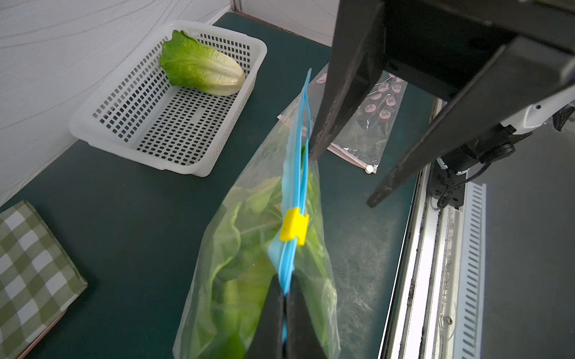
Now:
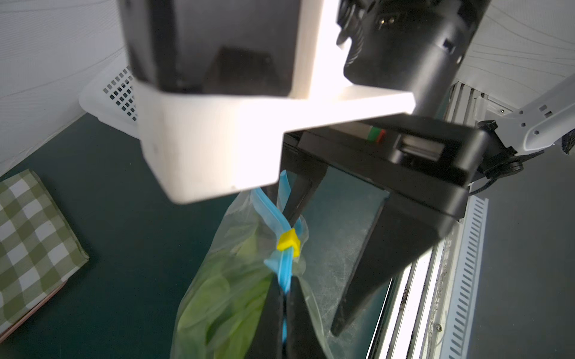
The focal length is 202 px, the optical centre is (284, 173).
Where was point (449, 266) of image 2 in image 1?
[454, 255]
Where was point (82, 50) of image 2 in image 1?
[70, 78]
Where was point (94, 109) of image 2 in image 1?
[85, 134]
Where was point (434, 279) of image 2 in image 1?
[440, 271]
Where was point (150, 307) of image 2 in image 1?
[152, 329]
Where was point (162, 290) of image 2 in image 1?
[164, 310]
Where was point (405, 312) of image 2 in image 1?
[413, 308]
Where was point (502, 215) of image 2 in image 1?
[499, 198]
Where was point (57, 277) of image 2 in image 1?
[56, 307]
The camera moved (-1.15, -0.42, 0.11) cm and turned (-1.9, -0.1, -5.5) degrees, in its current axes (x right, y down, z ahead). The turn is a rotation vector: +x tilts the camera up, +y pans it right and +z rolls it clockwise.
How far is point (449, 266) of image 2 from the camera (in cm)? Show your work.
Match in image 1: (454, 255)
Lens distortion: small
Corrected for the turn = (454, 255) rotated by (1.9, 0.1, 5.5) degrees = (444, 263)
Parallax in x = 444 - 449 = -5 px, too small to triangulate
Depth by eye ≈ 38.8 cm
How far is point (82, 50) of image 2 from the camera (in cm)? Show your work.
Match in image 1: (70, 78)
Lens distortion: small, but non-square pixels can throw off triangulation
Depth by eye ≈ 41.0 cm
